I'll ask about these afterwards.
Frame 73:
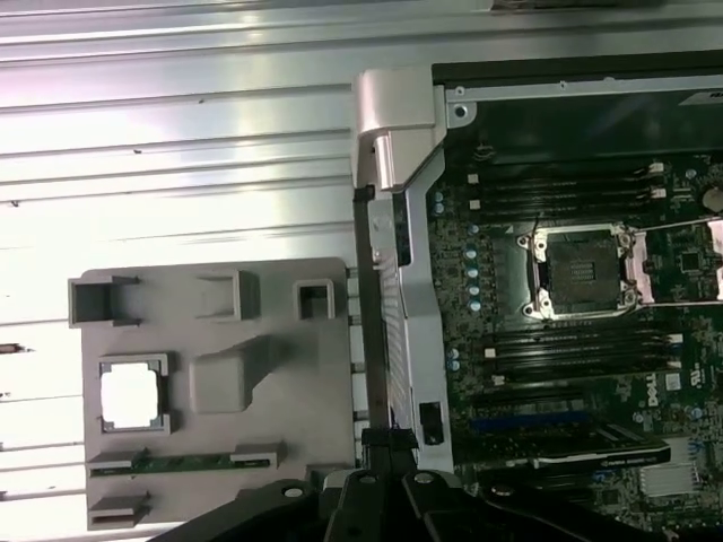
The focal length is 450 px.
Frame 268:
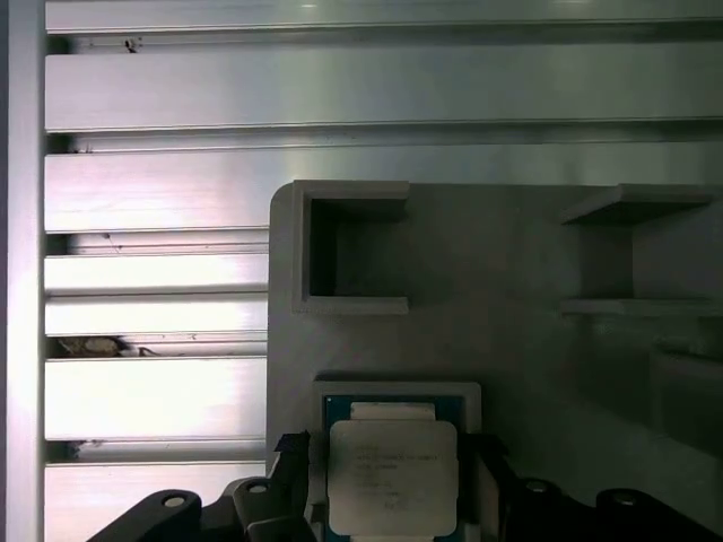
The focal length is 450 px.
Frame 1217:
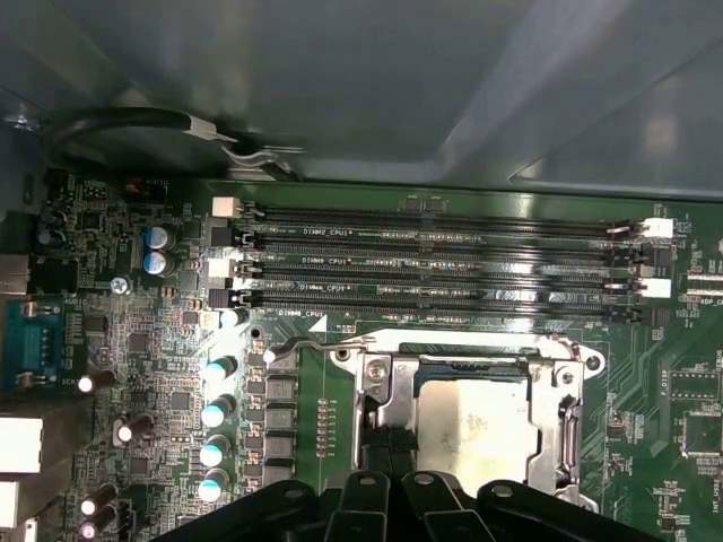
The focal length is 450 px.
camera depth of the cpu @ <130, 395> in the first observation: 346 millimetres
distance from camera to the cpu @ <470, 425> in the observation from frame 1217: 161 millimetres
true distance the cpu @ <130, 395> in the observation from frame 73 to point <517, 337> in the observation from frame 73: 309 millimetres
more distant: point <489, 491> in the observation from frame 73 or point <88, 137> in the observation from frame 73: Point <88, 137> in the observation from frame 73
